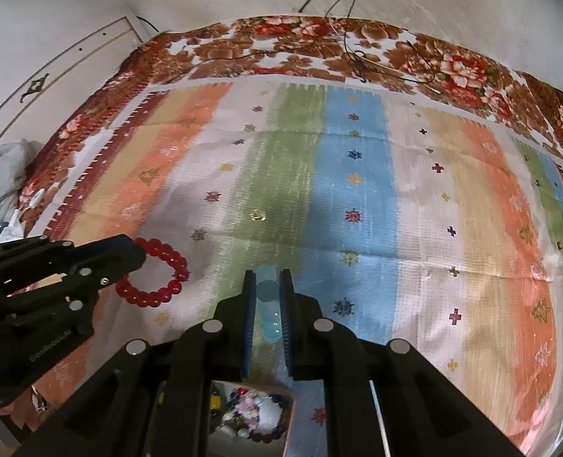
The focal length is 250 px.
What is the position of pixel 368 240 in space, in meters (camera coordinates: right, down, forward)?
(0.104, 0.014, 0.285)

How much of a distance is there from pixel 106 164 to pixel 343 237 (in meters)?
0.47

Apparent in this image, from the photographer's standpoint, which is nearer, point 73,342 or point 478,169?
point 73,342

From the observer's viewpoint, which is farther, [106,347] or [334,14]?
[334,14]

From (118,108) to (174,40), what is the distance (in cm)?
43.8

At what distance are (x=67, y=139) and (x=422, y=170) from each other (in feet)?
2.82

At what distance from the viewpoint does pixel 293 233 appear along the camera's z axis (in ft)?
0.98

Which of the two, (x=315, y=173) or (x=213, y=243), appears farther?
(x=315, y=173)

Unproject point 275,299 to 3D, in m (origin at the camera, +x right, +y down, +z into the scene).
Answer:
(-0.003, 0.034, 0.116)

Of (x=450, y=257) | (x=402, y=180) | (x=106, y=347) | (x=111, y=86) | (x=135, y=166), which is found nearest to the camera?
(x=106, y=347)

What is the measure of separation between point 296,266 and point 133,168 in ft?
1.12

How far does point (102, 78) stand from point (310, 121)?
0.89 metres

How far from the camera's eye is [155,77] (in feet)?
1.97

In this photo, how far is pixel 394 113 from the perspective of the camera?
42.3 cm

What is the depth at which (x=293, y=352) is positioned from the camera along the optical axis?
0.237ft

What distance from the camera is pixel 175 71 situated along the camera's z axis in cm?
60.4

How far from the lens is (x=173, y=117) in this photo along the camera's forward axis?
1.501 feet

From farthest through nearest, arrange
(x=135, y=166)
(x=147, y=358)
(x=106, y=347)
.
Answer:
1. (x=135, y=166)
2. (x=106, y=347)
3. (x=147, y=358)

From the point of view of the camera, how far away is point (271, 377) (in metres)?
0.21

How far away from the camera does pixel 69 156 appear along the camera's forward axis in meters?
0.43

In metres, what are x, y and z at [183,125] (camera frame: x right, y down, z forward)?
(-0.192, -0.204, 0.434)

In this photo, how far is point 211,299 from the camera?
0.26 m

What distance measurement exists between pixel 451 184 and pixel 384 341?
0.857 ft
